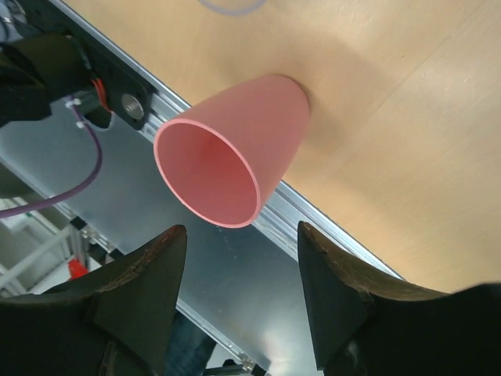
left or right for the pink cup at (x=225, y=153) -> Left.
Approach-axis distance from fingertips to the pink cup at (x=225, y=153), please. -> 8.5 centimeters.
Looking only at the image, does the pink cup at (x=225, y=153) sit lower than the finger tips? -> No.
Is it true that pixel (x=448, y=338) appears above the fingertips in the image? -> No.
